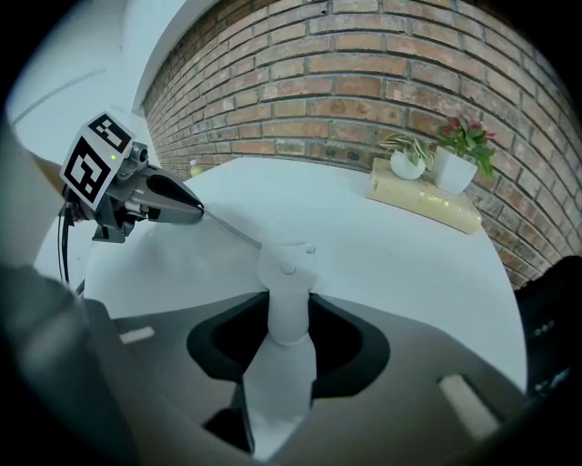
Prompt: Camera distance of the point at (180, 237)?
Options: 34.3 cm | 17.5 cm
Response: 17.5 cm

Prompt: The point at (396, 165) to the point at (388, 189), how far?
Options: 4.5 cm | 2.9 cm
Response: 4.5 cm

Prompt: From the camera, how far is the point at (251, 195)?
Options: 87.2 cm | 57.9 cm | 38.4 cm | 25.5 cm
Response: 25.5 cm

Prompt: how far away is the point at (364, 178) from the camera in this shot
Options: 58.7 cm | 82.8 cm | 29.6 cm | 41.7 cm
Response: 29.6 cm

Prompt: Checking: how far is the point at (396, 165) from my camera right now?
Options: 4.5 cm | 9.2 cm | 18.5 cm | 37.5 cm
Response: 18.5 cm

